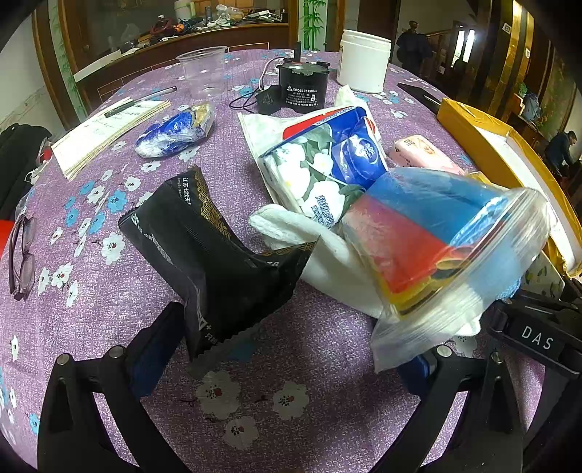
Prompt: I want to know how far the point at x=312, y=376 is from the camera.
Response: I'd say 91 millimetres.

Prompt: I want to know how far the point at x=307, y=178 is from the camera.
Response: I'd say 112 millimetres.

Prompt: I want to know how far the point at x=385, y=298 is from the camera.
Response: I'd say 69 millimetres.

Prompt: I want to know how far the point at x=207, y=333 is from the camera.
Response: I'd say 72 millimetres.

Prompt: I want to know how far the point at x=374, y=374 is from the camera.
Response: I'd say 90 millimetres.

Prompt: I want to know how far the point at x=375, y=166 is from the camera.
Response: I'd say 123 millimetres.

